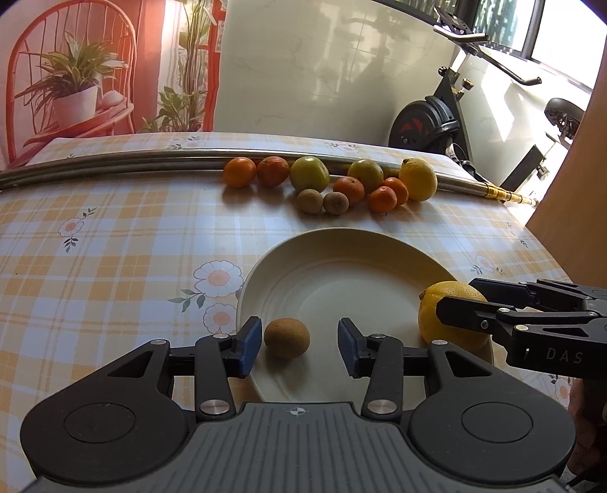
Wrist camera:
What's the extra depth of the exercise bike @ (428, 122) beyond the big yellow lemon @ (429, 320)? Give it in cm. Answer in a sentence.
The front-to-back separation from the big yellow lemon @ (429, 320) back to the exercise bike @ (428, 122) is 92.3 cm.

What's the extra depth of the cream plate @ (340, 236) beyond point (484, 293)? Give it in cm. Answer in a sentence.
The front-to-back separation from point (484, 293) back to the cream plate @ (340, 236) is 5.4 cm.

What's the extra depth of the metal pipe @ (113, 160) beyond the brown kiwi @ (286, 338)? Give it in cm. Answer in a sentence.
The front-to-back separation from the brown kiwi @ (286, 338) back to the metal pipe @ (113, 160) is 12.5 cm.

What's the extra depth of point (113, 140) beyond point (204, 358)? Give it in cm. Answer in a sentence.
The front-to-back separation from point (204, 358) back to point (113, 140) is 29.4 cm.

What's the extra depth of point (308, 62) beyond point (267, 341)? Give it in cm. Answer in a sentence.
The front-to-back separation from point (267, 341) back to point (308, 62) is 99.3 cm.

What's the extra depth of point (235, 40) beyond point (164, 319)? Give it in cm. Answer in a sentence.
The front-to-back separation from point (164, 319) back to point (235, 40) is 81.8 cm.

Measure how far point (267, 341) and the big yellow lemon @ (429, 320) are from each other. Give it in cm. Answer in a sentence.
The big yellow lemon @ (429, 320) lies at a distance from point (267, 341) of about 11.2 cm.

